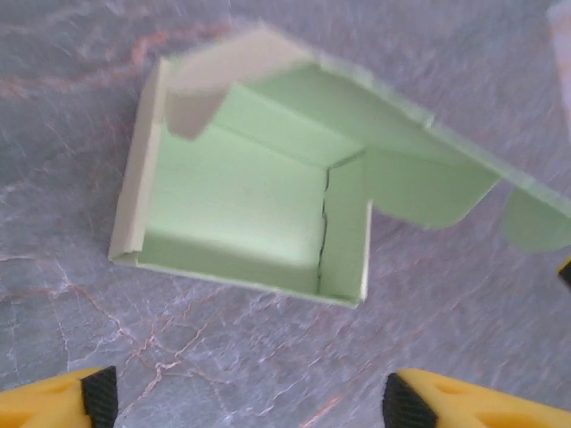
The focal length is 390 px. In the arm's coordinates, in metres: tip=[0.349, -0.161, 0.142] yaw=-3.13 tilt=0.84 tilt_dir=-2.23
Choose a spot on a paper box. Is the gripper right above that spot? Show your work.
Paper box: pixel (267, 147)
Where the gripper would land: (108, 345)
Error right in the picture: about 0.101 m
Error up in the picture: about 0.129 m
Picture right, in the arm's axes = (cos(yaw), sin(yaw)) = (cos(-3.13), sin(-3.13)) = (-1.000, -0.012)
Picture up, in the arm's axes = (-sin(yaw), cos(yaw)) = (0.012, -1.000)
Move = error right * picture right + error up * picture up = 0.101 * (-1.000, -0.012) + 0.129 * (0.012, -1.000) = (-0.099, -0.130) m
Target = tip + move = (0.349, -0.161) + (-0.099, -0.130) = (0.250, -0.291) m
Length of the move = sqrt((-0.099)^2 + (-0.130)^2) = 0.163 m
Lined up (within 0.02 m)? 0.163 >= 0.02, so no
